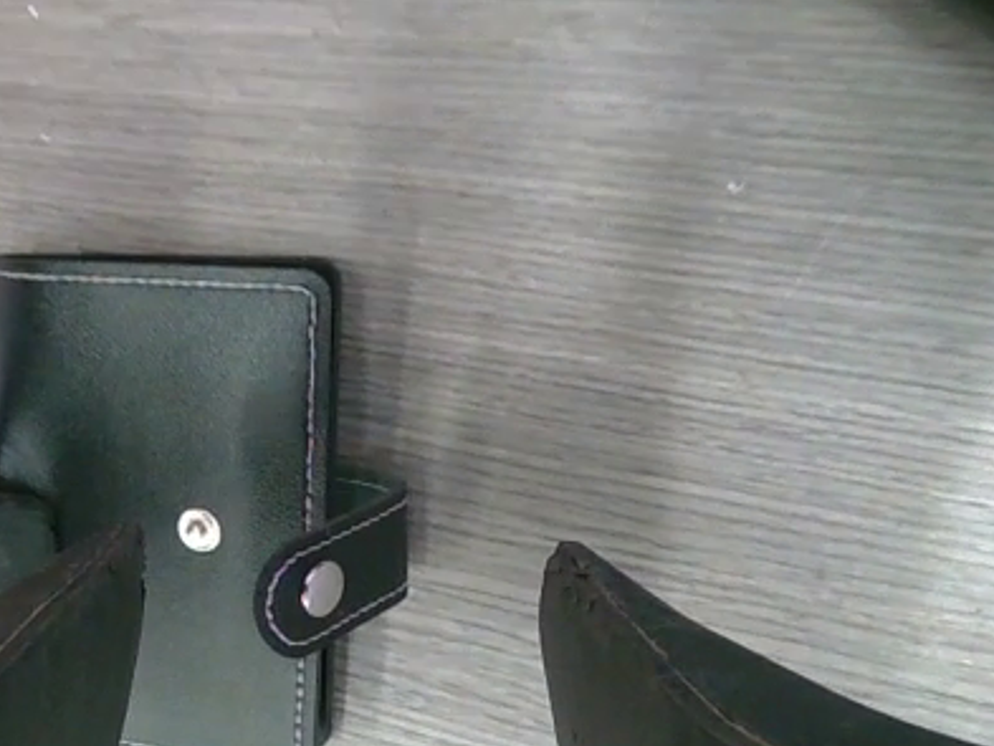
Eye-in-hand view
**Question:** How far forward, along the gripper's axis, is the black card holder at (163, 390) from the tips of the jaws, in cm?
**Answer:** about 4.7 cm

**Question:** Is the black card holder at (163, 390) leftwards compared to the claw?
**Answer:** yes

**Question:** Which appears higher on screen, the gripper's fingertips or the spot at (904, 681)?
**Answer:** the gripper's fingertips

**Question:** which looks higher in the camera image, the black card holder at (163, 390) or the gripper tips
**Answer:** the black card holder at (163, 390)

